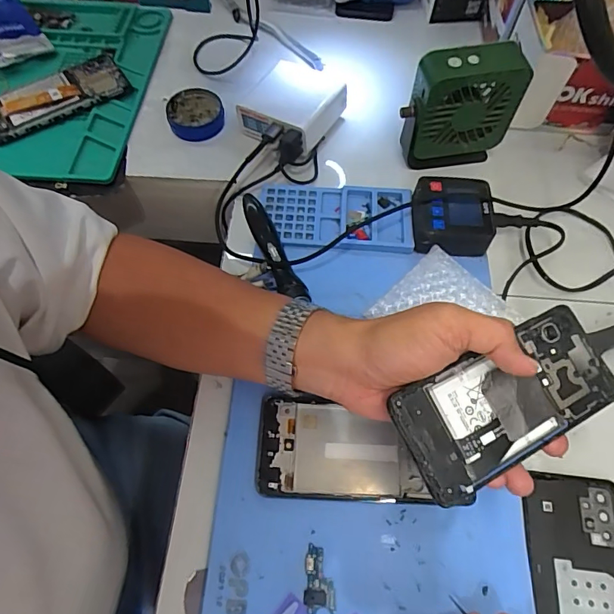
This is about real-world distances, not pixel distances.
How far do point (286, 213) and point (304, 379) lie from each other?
19.3cm

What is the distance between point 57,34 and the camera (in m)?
0.574

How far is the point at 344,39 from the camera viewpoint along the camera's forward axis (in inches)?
24.59

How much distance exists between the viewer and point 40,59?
1.808ft

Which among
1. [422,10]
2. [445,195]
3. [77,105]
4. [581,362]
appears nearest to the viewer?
[581,362]

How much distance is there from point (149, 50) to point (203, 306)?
425 millimetres

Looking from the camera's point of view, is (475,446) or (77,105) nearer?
(475,446)

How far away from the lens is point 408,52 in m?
0.612

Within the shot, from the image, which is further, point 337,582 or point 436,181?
point 436,181

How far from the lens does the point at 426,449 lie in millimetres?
274

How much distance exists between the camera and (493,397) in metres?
0.290

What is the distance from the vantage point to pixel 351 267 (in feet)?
1.372

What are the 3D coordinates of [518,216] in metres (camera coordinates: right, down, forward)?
(0.199, -0.085, 0.422)

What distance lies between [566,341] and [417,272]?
12.9 centimetres

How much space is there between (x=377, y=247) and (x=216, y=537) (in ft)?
0.895

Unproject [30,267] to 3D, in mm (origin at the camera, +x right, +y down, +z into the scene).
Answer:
(-187, -27, 304)

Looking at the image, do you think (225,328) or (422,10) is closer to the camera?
(225,328)

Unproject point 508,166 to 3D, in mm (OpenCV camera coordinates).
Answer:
(218, -152, 488)

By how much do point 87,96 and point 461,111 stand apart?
406 millimetres

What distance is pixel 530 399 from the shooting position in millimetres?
295

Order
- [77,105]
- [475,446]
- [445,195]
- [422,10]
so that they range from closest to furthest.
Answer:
[475,446] → [445,195] → [77,105] → [422,10]

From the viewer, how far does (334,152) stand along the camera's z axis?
1.672ft

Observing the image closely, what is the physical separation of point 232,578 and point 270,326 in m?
0.174
